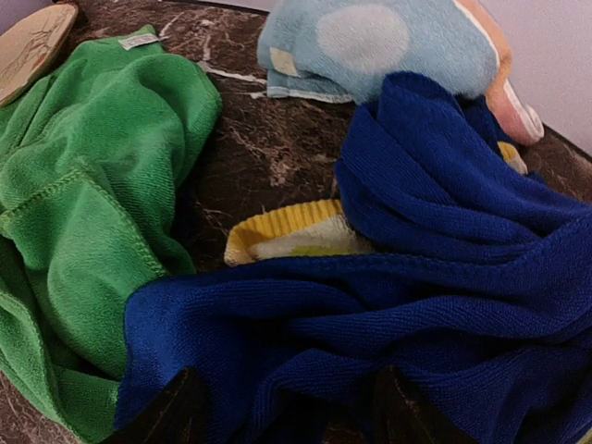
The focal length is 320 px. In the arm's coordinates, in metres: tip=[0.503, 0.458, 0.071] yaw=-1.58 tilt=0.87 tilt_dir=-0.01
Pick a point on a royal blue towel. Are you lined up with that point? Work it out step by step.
Royal blue towel: pixel (475, 302)
Going straight down, the gripper lands at: (288, 383)
Error right in the picture ≈ 0.060 m
Error up in the picture ≈ 0.021 m
Picture right, in the arm's axes = (cos(yaw), sin(yaw)) = (cos(-1.58), sin(-1.58)) = (-0.009, -1.000)
Picture up, in the arm's axes = (-sin(yaw), cos(yaw)) = (1.000, -0.009)
Move = error right * picture right + error up * picture up = 0.060 * (-0.009, -1.000) + 0.021 * (1.000, -0.009) = (0.020, -0.060) m
Goal = tip + move = (0.503, 0.458) + (0.020, -0.060) = (0.523, 0.398) m
Length of the move = sqrt(0.020^2 + (-0.060)^2) = 0.063 m
Lined up (within 0.02 m)? 0.063 >= 0.02, so no
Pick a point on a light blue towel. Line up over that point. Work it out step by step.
Light blue towel: pixel (331, 51)
Going straight down, the gripper lands at: (288, 383)
Error right in the picture ≈ 0.022 m
Error up in the picture ≈ 0.139 m
Picture right, in the arm's axes = (cos(yaw), sin(yaw)) = (cos(-1.58), sin(-1.58)) = (-0.009, -1.000)
Picture up, in the arm's axes = (-sin(yaw), cos(yaw)) = (1.000, -0.009)
Move = error right * picture right + error up * picture up = 0.022 * (-0.009, -1.000) + 0.139 * (1.000, -0.009) = (0.139, -0.023) m
Goal = tip + move = (0.503, 0.458) + (0.139, -0.023) = (0.642, 0.435) m
Length of the move = sqrt(0.139^2 + (-0.023)^2) = 0.141 m
Lined up before the move (within 0.02 m)? 0.141 >= 0.02, so no
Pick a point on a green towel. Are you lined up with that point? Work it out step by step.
Green towel: pixel (102, 141)
Going straight down, the gripper lands at: (288, 383)
Error right in the picture ≈ -0.110 m
Error up in the picture ≈ 0.120 m
Picture right, in the arm's axes = (cos(yaw), sin(yaw)) = (cos(-1.58), sin(-1.58)) = (-0.009, -1.000)
Picture up, in the arm's axes = (-sin(yaw), cos(yaw)) = (1.000, -0.009)
Move = error right * picture right + error up * picture up = -0.110 * (-0.009, -1.000) + 0.120 * (1.000, -0.009) = (0.121, 0.109) m
Goal = tip + move = (0.503, 0.458) + (0.121, 0.109) = (0.624, 0.567) m
Length of the move = sqrt(0.121^2 + 0.109^2) = 0.163 m
Lined up (within 0.02 m)? 0.163 >= 0.02, so no
